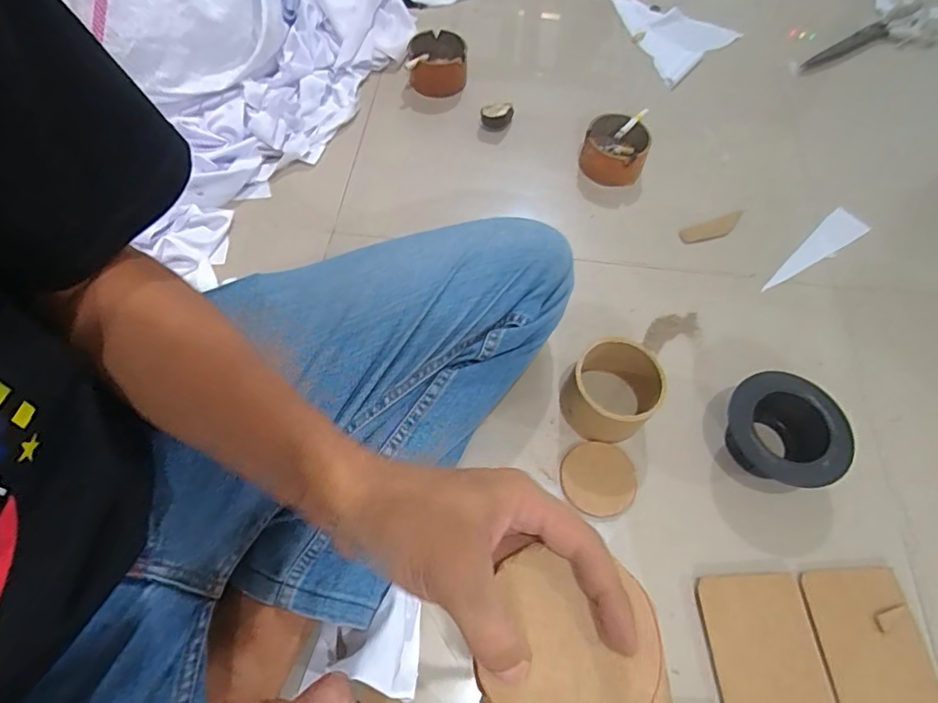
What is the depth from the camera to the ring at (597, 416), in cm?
50.1
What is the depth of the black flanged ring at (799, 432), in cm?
49.6
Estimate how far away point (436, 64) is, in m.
0.72
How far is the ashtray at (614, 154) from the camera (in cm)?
68.5
